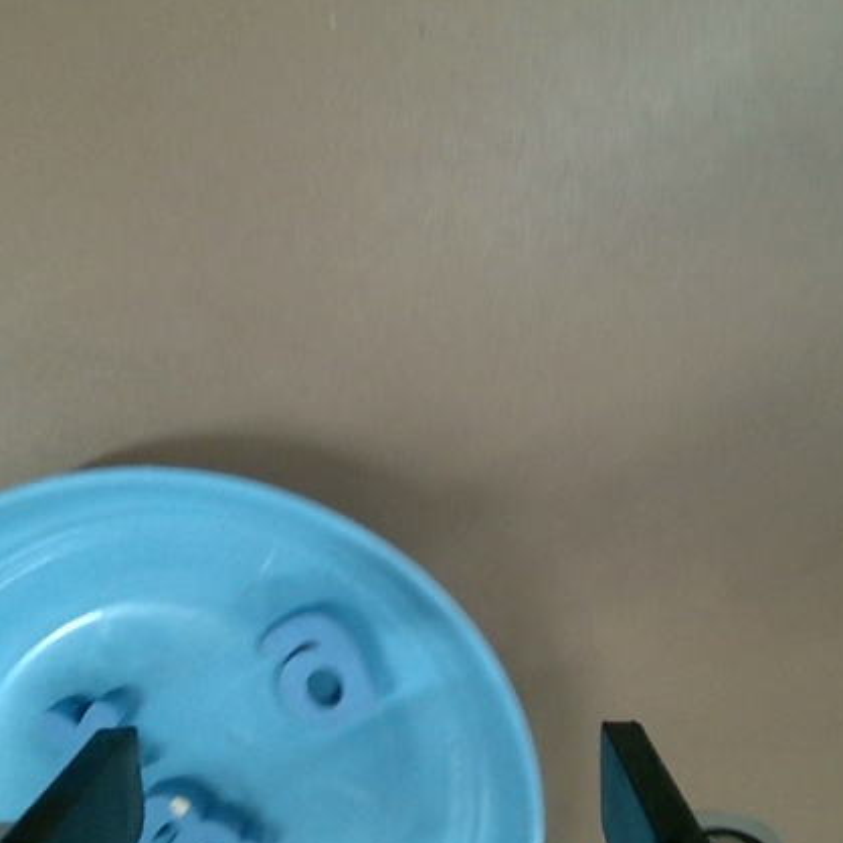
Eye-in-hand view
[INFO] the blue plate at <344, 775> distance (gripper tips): 6.5 cm
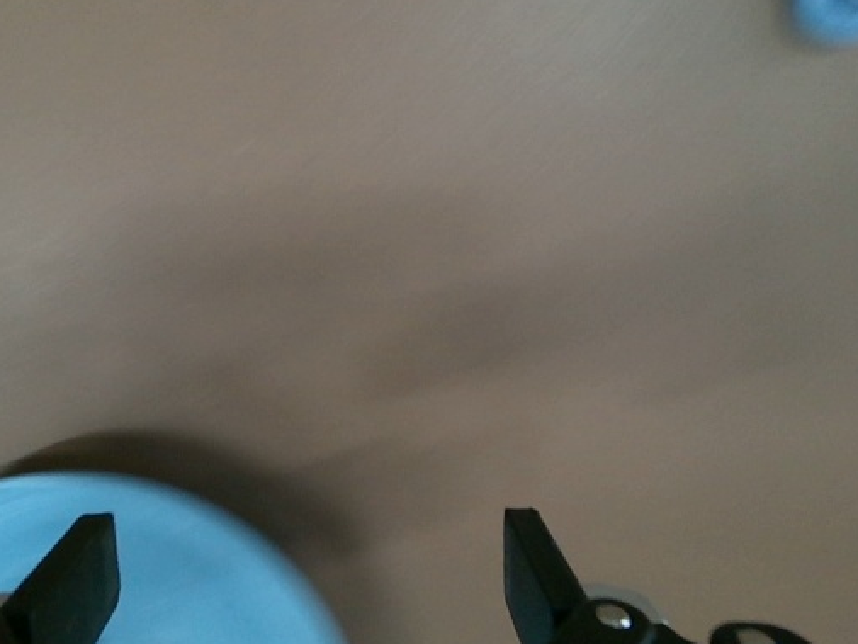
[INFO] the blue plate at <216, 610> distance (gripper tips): 10.9 cm
